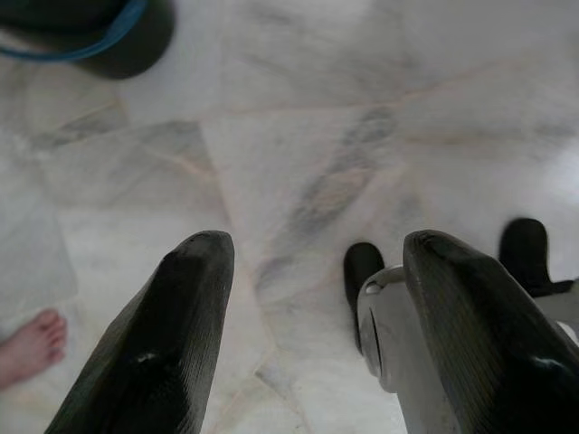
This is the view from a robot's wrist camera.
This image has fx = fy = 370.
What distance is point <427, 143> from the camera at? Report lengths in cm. 61.8 centimeters, roughly.
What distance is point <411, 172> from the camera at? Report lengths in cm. 62.1 centimeters, roughly.
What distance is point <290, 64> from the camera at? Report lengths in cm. 64.4 centimeters, roughly.
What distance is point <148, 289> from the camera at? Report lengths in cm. 6.6 centimeters, roughly.
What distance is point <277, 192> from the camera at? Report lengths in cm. 64.7 centimeters, roughly.
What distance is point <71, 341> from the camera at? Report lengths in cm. 70.1 centimeters, roughly.
